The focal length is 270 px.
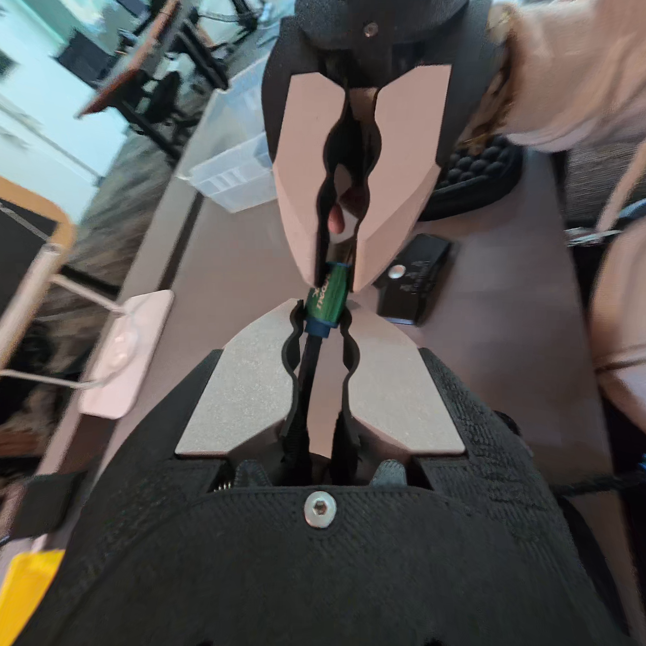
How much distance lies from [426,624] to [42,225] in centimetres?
56.8

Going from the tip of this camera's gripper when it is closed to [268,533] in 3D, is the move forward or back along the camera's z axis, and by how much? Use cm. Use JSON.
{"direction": "back", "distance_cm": 9.7}

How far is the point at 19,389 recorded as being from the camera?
4.499 ft

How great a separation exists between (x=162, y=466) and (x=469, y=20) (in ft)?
0.590

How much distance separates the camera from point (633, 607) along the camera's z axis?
0.473 ft

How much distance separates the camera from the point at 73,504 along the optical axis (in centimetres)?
39.7

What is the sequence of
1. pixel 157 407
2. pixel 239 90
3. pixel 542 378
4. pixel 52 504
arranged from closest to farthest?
pixel 157 407 → pixel 542 378 → pixel 52 504 → pixel 239 90

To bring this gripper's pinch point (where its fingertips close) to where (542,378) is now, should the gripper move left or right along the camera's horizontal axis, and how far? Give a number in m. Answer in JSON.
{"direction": "right", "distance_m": 0.161}

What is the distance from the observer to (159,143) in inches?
85.35

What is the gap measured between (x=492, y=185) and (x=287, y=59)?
22.4 centimetres

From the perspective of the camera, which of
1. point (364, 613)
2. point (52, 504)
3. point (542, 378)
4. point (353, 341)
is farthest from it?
point (52, 504)

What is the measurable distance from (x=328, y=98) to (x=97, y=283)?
2.203 meters

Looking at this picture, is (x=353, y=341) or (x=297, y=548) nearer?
(x=297, y=548)

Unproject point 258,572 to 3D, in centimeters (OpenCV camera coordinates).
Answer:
(-1.0, 3.9, 4.2)

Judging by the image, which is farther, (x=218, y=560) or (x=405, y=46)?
(x=405, y=46)

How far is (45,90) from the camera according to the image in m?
3.591

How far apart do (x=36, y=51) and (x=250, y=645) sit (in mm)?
6256

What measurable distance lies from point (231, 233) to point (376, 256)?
0.437 meters

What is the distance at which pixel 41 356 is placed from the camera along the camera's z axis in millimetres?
1289

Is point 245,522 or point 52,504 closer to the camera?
point 245,522

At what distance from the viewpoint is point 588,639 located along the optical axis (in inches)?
1.46

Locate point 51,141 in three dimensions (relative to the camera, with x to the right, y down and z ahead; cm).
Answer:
(-361.4, -241.4, 360.5)

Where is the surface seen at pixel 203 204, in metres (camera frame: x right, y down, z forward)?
(-0.253, -0.251, 0.574)

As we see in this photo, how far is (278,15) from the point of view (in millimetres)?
2965

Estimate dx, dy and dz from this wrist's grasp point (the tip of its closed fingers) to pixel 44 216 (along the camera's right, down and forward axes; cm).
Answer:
(-39.9, -14.3, 24.5)

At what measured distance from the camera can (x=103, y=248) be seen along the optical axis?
9.582ft

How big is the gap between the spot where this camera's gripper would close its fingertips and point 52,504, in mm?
526
